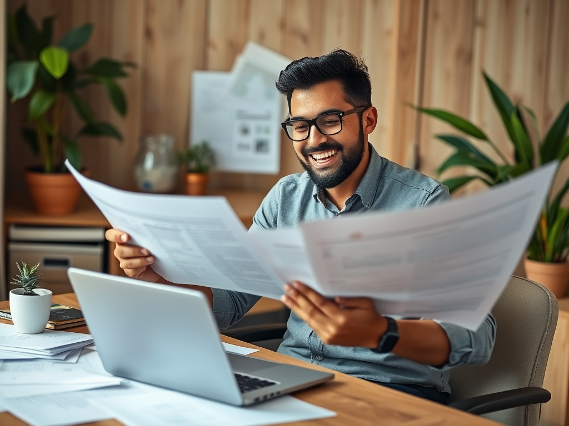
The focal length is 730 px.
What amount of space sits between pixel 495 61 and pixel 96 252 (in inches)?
82.0

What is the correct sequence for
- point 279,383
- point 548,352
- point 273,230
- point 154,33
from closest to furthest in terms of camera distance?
point 273,230, point 279,383, point 548,352, point 154,33

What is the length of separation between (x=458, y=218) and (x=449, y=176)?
8.80 feet

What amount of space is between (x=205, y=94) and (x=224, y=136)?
0.70 feet

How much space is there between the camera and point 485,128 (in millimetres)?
3561

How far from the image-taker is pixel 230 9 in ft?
11.1

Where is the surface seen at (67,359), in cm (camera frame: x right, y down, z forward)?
(-40, 27, 133)

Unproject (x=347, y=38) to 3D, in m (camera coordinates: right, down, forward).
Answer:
(0.29, -0.82, 3.42)

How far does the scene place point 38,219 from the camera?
2.88 m

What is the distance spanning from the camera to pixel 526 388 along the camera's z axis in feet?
4.67

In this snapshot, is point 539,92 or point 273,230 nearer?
point 273,230

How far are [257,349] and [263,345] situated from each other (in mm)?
455

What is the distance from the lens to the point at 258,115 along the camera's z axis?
11.3ft

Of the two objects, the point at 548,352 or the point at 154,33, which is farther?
the point at 154,33

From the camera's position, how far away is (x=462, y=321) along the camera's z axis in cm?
117

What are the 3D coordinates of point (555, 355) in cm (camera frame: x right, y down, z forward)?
(93, 49, 250)

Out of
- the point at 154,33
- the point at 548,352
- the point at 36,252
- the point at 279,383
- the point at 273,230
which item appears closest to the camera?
the point at 273,230

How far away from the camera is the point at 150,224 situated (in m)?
1.21

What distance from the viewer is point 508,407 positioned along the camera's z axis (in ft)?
4.48

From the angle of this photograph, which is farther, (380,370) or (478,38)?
(478,38)

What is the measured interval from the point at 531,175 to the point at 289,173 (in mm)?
2540

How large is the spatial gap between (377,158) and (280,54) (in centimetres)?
181

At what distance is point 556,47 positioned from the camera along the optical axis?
11.7 feet
